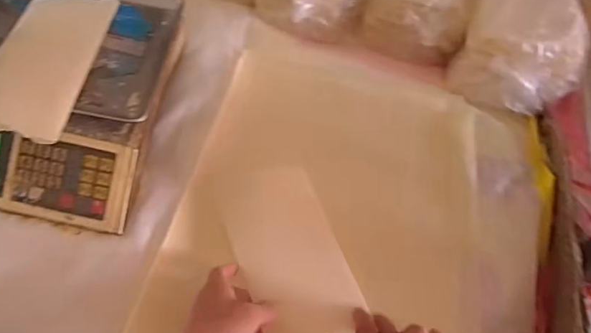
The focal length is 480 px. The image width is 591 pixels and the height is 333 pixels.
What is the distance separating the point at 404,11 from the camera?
0.706 metres

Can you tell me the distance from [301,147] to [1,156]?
1.212 feet

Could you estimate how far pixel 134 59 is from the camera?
21.64 inches

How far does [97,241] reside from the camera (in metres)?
0.503

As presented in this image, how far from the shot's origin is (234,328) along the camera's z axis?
40.0cm

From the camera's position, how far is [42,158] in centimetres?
48.5

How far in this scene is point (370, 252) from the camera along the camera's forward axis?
592 mm

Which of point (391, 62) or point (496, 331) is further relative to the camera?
point (391, 62)

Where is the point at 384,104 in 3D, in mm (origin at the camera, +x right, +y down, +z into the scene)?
(121, -89, 712)

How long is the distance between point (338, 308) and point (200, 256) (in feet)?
0.502

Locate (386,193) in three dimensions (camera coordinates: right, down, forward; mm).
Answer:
(110, 34, 637)

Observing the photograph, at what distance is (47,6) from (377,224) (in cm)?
48.1

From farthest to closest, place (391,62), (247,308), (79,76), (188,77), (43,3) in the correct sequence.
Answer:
(391,62) → (188,77) → (43,3) → (79,76) → (247,308)

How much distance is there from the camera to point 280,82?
0.695 m

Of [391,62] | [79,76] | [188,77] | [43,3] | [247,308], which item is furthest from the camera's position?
[391,62]

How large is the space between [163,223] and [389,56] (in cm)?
44.8

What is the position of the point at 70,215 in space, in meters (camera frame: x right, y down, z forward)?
(-0.248, 0.055, 0.496)

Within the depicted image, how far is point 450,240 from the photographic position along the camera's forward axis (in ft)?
1.961

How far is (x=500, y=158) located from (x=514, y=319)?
0.203 meters

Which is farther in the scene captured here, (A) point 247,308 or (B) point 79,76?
(B) point 79,76

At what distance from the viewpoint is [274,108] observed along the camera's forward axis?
26.20 inches

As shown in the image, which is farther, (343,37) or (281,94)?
(343,37)

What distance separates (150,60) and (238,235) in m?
0.231
